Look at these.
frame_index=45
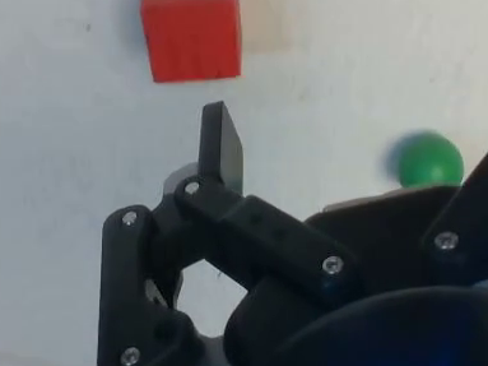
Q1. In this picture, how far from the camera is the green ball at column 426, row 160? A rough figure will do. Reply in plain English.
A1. Its depth is about 49 cm.

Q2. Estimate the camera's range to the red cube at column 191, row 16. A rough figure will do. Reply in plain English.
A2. It's 41 cm away.

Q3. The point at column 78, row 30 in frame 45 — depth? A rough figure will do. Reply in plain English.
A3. 47 cm, roughly.

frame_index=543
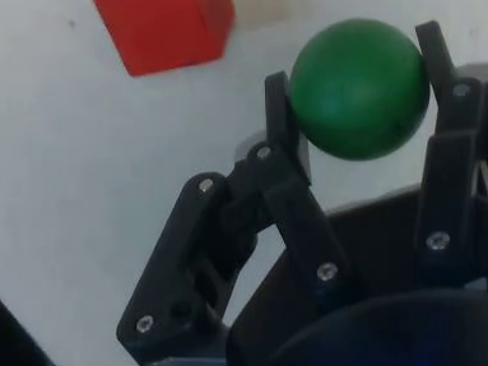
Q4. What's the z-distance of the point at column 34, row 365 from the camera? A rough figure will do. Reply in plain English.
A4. It's about 73 cm away.

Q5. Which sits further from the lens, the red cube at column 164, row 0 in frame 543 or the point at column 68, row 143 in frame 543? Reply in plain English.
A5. It's the point at column 68, row 143 in frame 543.

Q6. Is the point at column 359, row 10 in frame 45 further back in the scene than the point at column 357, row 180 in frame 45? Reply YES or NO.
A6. NO

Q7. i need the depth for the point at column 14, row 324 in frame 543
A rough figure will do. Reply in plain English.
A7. Approximately 65 cm.

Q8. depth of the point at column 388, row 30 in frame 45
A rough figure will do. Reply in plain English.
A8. I'd say 47 cm.

